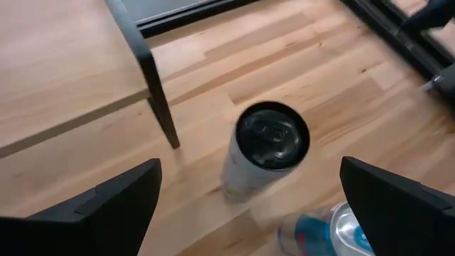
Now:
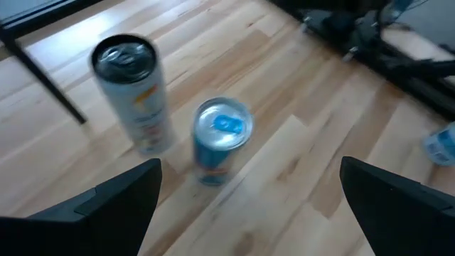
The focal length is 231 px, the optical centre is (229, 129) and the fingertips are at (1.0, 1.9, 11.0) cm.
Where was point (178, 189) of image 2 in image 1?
[258, 250]
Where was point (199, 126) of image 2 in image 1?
[335, 233]
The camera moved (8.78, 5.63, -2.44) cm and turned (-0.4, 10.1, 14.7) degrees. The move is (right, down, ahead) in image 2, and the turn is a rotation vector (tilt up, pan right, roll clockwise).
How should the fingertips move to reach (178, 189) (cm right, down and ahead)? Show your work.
Match in image 1: (258, 250)
Lens distortion: small
With the camera's turn undone = (258, 250) rotated by (0.4, -10.1, -14.7) degrees = (246, 240)
Shift in x = 246 - 178 = 68 px
Pixels from centre = 246 - 229 = 17 px
Depth = (focal length * move right - pixels from centre * move ahead) / shift = (231 * 8.78 - 17 * (-2.44)) / 68 = (2028.18 - (-41.48)) / 68 = 2069.66 / 68 = 30.4 cm
Right of the camera = (x - centre x) * depth / focal length = (178 - 229) * 30.4 / 231 = -6.7 cm
Down from the camera = (y - centre y) * depth / focal length = (189 - 129) * 30.4 / 231 = 7.9 cm
Offset = (right, down, depth) - fingertips = (-6.7, 7.9, 30.4) - (1.0, 1.9, 11.0) = (-7.7, 6.0, 19.4) cm
Between the fingers? no
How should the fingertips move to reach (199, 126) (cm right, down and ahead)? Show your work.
Match in image 1: (335, 233)
Lens distortion: small
With the camera's turn undone = (335, 233) rotated by (0.4, -10.1, -14.7) degrees = (310, 201)
Shift in x = 310 - 199 = 111 px
Pixels from centre = 310 - 229 = 81 px
Depth = (focal length * move right - pixels from centre * move ahead) / shift = (231 * 8.78 - 81 * (-2.44)) / 111 = (2028.18 - (-197.64)) / 111 = 2225.82 / 111 = 20.1 cm
Right of the camera = (x - centre x) * depth / focal length = (199 - 229) * 20.1 / 231 = -2.6 cm
Down from the camera = (y - centre y) * depth / focal length = (126 - 129) * 20.1 / 231 = -0.3 cm
Offset = (right, down, depth) - fingertips = (-2.6, -0.3, 20.1) - (1.0, 1.9, 11.0) = (-3.6, -2.2, 9.1) cm
Between the fingers? no
